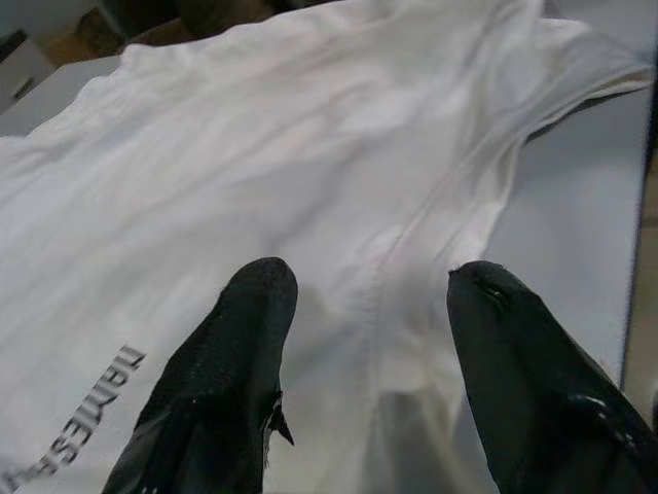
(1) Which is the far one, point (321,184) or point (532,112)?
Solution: Point (321,184).
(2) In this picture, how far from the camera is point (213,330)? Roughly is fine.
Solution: About 71 mm.
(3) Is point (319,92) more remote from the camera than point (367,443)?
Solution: Yes.
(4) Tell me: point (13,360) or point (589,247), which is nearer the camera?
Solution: Point (589,247).
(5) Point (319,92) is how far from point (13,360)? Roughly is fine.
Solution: About 243 mm.
